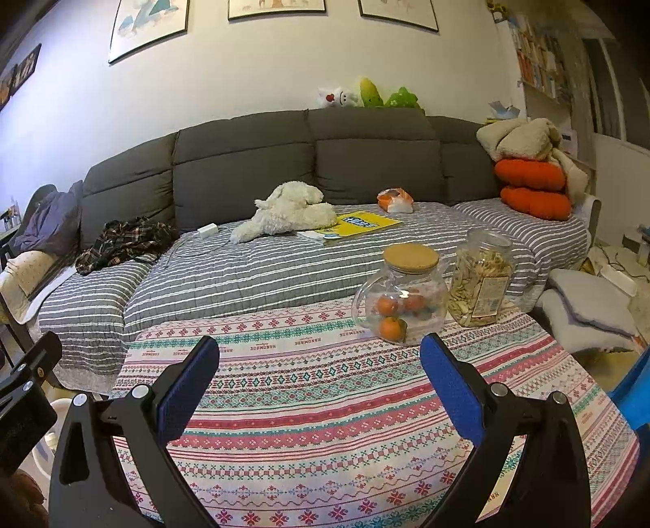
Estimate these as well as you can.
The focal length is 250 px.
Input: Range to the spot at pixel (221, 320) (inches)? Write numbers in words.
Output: seventeen inches
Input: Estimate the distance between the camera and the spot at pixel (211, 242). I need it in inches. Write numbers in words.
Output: twenty-eight inches
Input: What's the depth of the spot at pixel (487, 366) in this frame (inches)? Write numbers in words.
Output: eleven inches
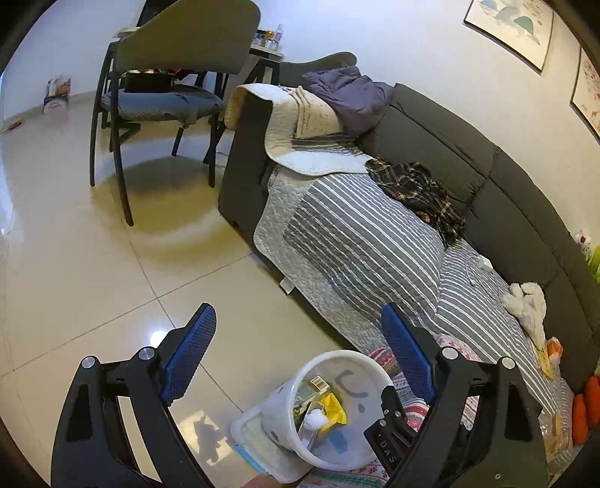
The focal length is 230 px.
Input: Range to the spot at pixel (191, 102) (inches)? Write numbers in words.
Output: twenty-three inches
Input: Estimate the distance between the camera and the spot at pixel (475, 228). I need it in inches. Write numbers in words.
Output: twenty-nine inches
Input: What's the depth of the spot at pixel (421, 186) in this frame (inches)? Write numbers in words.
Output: twenty-eight inches
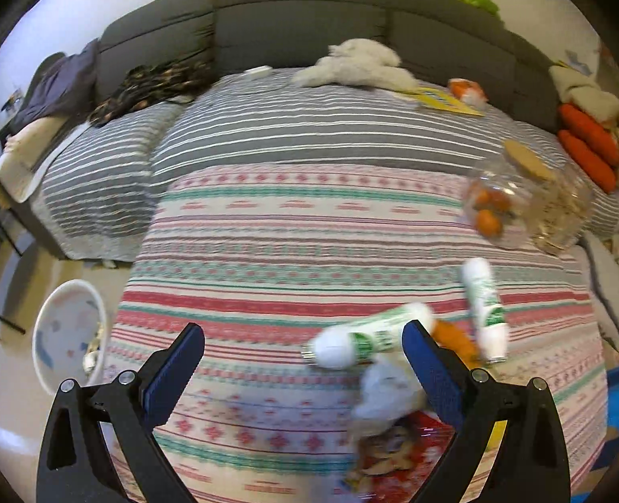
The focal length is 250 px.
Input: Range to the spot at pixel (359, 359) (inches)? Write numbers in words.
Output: seven inches
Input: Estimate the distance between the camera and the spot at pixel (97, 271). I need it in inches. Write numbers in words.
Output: twenty-four inches
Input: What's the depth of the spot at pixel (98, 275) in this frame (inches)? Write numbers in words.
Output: twenty-four inches
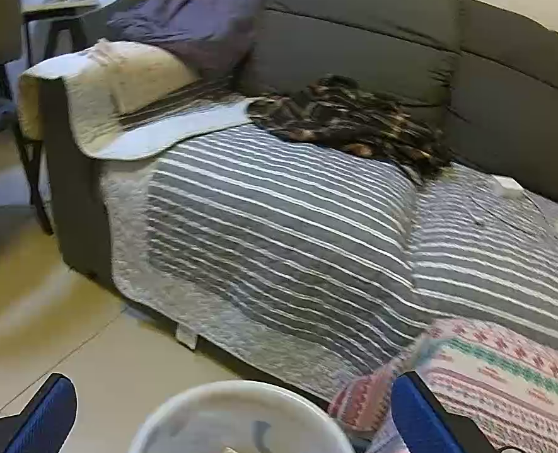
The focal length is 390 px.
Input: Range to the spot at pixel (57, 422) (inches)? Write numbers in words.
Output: three inches
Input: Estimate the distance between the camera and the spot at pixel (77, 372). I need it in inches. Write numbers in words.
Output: twenty-five inches
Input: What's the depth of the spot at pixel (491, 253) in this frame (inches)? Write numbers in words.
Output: nineteen inches
